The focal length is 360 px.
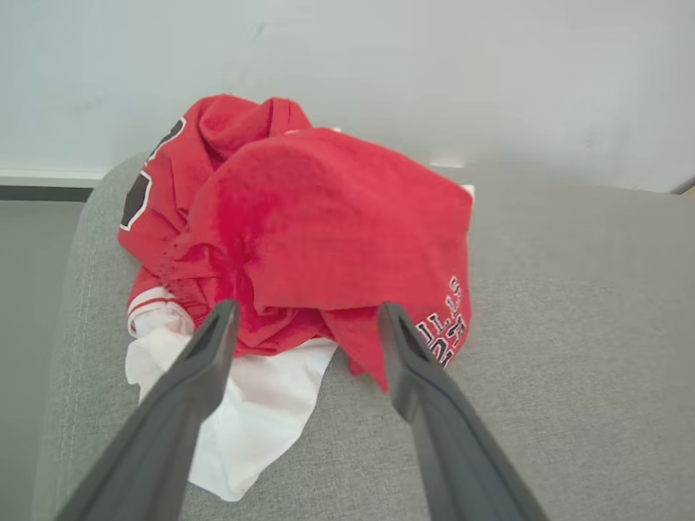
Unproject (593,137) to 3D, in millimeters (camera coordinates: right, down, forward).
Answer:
(415, -207, 645)

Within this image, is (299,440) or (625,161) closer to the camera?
(299,440)

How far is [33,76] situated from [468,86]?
22.78 inches

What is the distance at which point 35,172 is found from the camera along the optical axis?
0.530 m

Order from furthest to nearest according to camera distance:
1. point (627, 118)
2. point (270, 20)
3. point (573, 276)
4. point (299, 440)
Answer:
point (627, 118)
point (270, 20)
point (573, 276)
point (299, 440)

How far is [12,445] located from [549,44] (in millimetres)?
884

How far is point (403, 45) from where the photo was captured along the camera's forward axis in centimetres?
47.3

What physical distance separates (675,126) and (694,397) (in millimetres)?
545

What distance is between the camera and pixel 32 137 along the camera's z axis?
1.582ft

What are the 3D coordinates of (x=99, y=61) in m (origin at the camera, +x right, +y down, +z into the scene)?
(-0.306, -0.249, 0.421)

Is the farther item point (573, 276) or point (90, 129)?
point (90, 129)

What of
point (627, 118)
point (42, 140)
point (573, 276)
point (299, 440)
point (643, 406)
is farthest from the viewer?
point (627, 118)

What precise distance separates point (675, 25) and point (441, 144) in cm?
32.5

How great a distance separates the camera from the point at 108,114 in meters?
0.477

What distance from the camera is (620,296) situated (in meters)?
0.354

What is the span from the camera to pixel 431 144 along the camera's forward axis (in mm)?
616

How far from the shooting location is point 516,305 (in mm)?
311

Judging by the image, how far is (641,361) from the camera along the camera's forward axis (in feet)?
1.027

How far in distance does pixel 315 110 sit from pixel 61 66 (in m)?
0.329

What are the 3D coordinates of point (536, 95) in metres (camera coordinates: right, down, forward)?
(0.277, -0.243, 0.563)

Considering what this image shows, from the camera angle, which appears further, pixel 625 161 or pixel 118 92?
pixel 625 161

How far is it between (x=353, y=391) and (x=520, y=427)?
12.0cm

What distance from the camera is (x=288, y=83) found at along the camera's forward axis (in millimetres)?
490
